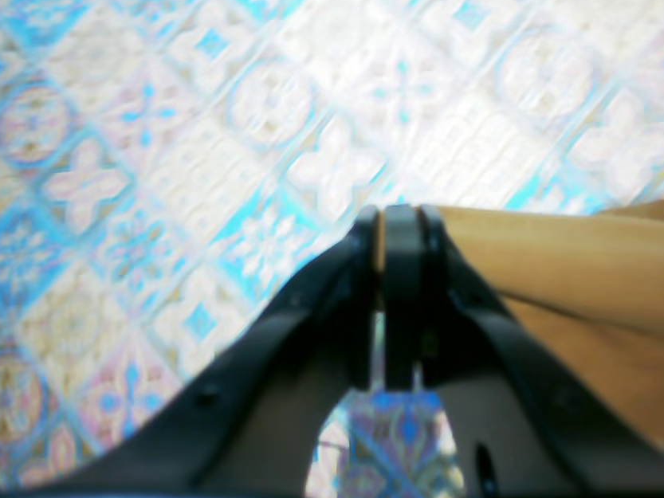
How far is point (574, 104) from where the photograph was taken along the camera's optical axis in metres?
0.346

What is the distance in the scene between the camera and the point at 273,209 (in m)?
0.412

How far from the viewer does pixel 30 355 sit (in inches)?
17.76

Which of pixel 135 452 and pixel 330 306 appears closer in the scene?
pixel 135 452

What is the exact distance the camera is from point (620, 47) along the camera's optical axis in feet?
1.113

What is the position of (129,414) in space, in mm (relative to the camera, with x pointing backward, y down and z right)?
(-412, 148, -177)

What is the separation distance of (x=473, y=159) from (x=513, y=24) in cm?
13.1

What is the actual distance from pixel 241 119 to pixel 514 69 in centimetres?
25.9

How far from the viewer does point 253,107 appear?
17.21 inches

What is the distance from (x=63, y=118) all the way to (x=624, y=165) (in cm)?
54.7

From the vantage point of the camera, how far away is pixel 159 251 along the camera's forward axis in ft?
1.434

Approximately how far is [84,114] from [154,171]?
4.33 inches

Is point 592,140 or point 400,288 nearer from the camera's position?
point 400,288

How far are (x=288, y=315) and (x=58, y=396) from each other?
44.4cm

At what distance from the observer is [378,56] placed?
408 mm

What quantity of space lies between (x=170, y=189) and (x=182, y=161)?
30 mm

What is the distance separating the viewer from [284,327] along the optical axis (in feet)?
0.257

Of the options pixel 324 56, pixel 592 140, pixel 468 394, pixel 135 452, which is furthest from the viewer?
pixel 324 56

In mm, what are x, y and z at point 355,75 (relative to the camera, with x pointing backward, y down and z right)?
(-412, -163, 24)

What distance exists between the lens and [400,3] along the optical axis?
0.410 metres

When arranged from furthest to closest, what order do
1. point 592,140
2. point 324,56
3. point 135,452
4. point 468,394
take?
point 324,56 → point 592,140 → point 468,394 → point 135,452

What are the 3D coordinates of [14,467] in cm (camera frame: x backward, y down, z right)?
(-43.3, 20.0, -28.6)
